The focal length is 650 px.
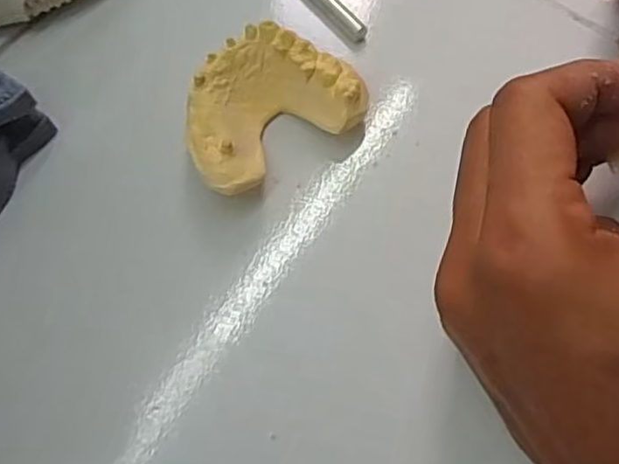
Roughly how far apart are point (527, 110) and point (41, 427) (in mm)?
298

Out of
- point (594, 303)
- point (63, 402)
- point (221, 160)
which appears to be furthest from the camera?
point (63, 402)

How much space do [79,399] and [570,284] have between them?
297 mm

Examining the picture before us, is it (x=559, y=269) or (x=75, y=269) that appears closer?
(x=559, y=269)

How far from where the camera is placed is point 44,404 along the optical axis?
0.364 m

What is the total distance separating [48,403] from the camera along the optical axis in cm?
36.5

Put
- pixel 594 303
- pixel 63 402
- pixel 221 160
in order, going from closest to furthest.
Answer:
1. pixel 594 303
2. pixel 221 160
3. pixel 63 402

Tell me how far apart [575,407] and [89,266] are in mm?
331

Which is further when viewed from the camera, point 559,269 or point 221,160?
point 221,160

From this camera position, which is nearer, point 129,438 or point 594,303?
point 594,303

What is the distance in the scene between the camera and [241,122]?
24.5cm

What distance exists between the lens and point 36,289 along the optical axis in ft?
1.301

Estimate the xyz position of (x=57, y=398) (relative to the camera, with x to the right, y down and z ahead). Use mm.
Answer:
(-130, 84, 369)

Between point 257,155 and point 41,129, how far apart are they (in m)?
0.082

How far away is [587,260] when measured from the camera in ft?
0.511

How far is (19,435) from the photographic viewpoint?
350mm

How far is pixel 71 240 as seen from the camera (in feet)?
1.391

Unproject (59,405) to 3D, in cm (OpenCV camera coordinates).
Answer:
(-12.9, 8.8, 37.0)

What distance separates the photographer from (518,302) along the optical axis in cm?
16.3

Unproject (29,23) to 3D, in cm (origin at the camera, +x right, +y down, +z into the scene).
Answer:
(-11.4, -8.7, 26.6)

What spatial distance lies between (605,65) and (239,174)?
0.127 m

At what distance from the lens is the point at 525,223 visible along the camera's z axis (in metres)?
0.160

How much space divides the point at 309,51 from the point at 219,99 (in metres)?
0.038
